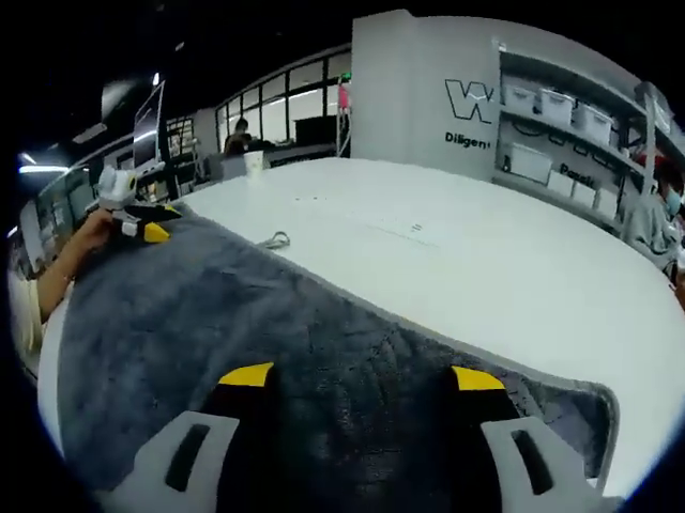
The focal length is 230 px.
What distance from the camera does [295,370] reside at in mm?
97

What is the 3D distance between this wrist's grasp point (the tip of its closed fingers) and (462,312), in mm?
82

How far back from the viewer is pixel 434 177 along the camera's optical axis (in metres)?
0.622

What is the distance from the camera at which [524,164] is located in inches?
54.43

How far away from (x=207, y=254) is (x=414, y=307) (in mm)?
232

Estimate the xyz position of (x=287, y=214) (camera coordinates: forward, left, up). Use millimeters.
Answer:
(336, 104, 81)

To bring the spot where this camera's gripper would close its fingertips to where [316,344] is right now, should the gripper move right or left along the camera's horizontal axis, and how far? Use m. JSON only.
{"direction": "left", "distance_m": 0.031}

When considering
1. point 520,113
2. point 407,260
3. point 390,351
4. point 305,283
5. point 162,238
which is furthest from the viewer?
point 520,113

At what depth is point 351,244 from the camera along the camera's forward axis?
0.252 metres

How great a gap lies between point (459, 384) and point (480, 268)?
6.75 inches

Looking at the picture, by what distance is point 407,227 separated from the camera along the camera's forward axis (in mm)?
293

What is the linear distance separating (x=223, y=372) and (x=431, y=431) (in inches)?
4.56

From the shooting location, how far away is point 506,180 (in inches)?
58.88

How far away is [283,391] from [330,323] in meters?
0.046

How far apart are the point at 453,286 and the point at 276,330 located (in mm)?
148

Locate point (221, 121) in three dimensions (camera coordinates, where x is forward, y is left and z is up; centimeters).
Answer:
(440.7, 360.5, 392.8)

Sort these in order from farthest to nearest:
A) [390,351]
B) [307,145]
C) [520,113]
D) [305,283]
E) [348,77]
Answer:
[348,77], [307,145], [520,113], [305,283], [390,351]

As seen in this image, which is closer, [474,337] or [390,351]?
[390,351]

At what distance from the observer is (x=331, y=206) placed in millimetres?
362

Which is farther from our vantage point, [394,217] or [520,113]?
[520,113]

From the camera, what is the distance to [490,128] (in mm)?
1674

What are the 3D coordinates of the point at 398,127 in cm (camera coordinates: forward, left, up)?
(217.9, -49.4, 156.2)

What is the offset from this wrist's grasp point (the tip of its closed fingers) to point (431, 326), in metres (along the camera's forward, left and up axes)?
(0.022, -0.043, 0.013)

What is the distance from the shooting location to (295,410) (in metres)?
0.080

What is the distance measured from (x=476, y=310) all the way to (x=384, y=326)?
0.091 meters

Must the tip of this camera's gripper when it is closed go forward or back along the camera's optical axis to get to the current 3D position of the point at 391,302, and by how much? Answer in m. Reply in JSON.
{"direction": "forward", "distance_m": 0.044}

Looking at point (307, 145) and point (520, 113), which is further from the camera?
point (307, 145)
